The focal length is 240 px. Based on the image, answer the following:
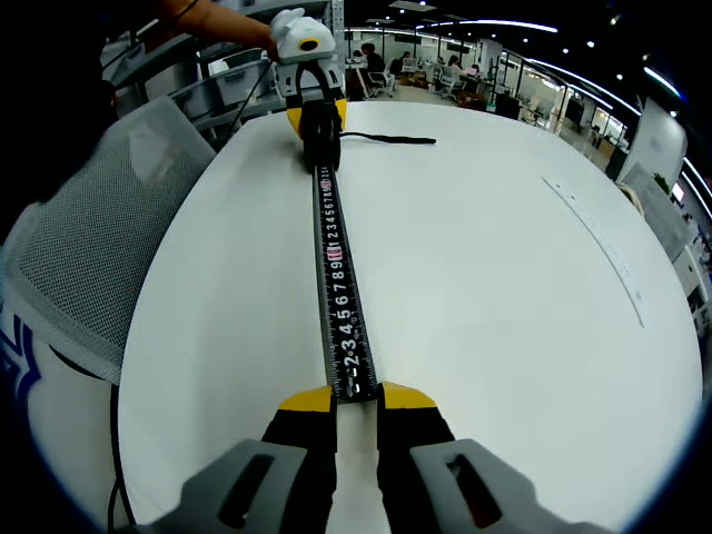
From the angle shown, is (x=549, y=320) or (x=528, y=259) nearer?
(x=549, y=320)

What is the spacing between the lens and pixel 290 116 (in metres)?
0.250

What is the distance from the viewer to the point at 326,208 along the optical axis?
0.671 feet

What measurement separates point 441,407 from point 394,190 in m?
0.207

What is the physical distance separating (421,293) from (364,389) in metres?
0.081

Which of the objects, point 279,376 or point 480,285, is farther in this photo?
point 480,285

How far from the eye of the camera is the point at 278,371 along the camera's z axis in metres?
0.130

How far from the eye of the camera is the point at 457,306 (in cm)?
15.6

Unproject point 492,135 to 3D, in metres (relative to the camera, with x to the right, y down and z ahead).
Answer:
(0.296, -0.314, 0.398)

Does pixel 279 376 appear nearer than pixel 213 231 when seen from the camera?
Yes

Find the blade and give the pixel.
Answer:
[339, 302]

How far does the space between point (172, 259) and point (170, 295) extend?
4.9cm

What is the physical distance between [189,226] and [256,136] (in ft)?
0.923

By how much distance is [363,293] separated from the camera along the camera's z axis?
0.536 ft

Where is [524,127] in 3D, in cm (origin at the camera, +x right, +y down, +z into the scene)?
(55.3, -49.8, 52.9)

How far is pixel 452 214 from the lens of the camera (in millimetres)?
215

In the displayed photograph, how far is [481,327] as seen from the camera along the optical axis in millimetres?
145

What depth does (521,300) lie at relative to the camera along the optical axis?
0.511 ft
